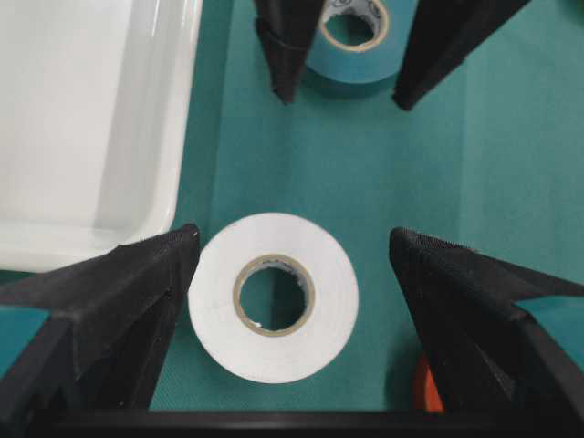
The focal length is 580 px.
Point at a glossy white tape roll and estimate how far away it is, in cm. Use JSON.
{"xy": [286, 242], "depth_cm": 26.3}
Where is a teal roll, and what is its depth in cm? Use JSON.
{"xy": [371, 61], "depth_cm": 29.4}
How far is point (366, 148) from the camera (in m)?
0.300
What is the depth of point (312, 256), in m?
0.263
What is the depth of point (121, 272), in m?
0.116
